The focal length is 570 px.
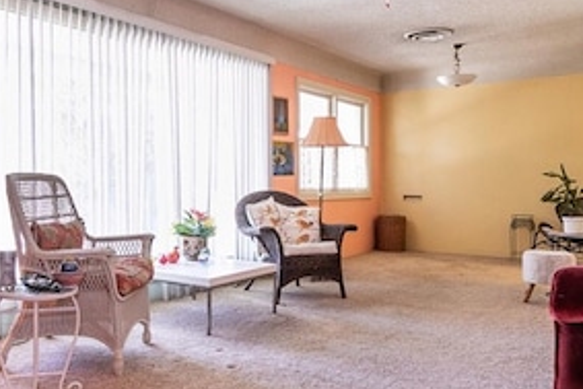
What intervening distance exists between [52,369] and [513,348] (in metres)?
2.63

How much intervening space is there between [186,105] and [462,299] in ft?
9.32

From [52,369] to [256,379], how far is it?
3.54ft

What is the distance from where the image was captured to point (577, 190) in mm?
7062

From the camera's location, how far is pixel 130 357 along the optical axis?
314cm

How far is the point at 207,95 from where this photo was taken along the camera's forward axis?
16.9 ft

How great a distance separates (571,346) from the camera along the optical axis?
6.28ft

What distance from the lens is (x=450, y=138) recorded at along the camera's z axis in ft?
27.6

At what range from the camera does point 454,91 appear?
840 cm

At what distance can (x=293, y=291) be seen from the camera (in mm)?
5146

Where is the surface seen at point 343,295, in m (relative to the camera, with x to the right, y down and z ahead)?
(0.39, 0.84, 4.94)

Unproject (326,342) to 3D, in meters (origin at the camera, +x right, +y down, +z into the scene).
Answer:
(0.18, 0.90, 3.58)

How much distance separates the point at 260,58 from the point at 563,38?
3.33 m

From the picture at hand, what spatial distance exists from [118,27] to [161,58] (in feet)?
1.72

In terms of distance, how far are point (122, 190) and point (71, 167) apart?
497 millimetres

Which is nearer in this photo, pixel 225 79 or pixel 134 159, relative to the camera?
pixel 134 159

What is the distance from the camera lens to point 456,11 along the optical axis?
5.58 m

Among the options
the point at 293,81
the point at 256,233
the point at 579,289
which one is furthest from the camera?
the point at 293,81

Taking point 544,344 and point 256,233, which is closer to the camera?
point 544,344

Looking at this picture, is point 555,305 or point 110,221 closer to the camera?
point 555,305

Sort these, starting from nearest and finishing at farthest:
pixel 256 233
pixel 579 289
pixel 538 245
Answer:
pixel 579 289, pixel 256 233, pixel 538 245

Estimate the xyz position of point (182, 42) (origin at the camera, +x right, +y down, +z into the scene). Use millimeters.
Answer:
(-969, -1324, 4841)

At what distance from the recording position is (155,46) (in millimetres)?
4566
